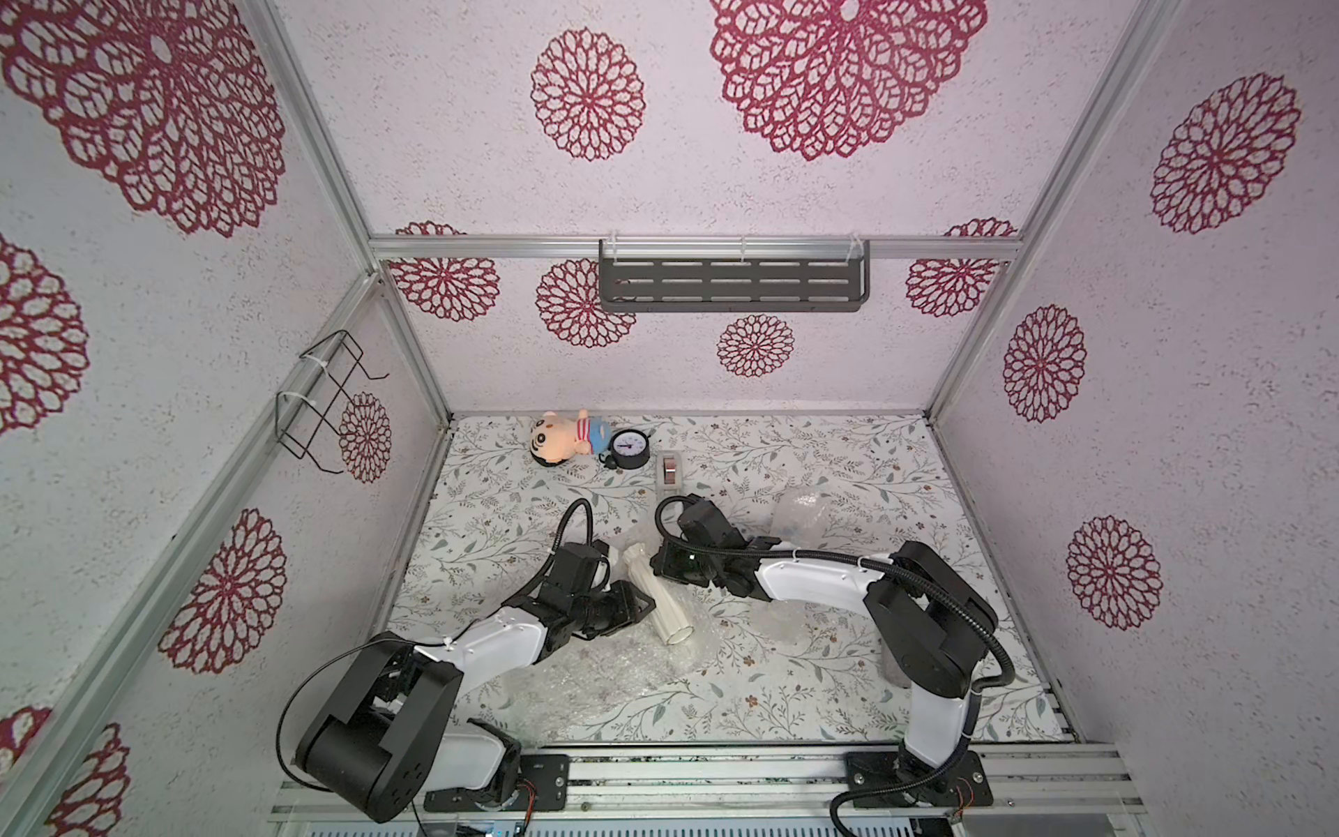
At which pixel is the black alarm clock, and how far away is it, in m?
(628, 448), 1.137 m
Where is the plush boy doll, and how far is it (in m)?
(554, 440), 1.083 m
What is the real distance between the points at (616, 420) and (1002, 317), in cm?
83.6
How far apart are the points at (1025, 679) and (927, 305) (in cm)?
71.8
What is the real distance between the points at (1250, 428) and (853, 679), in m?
0.60
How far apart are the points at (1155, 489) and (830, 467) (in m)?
0.53
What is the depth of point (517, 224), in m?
0.93
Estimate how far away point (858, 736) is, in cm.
79.9
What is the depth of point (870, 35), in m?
0.73
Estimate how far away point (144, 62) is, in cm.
55.4
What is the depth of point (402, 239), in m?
0.94
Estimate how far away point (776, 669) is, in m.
0.87
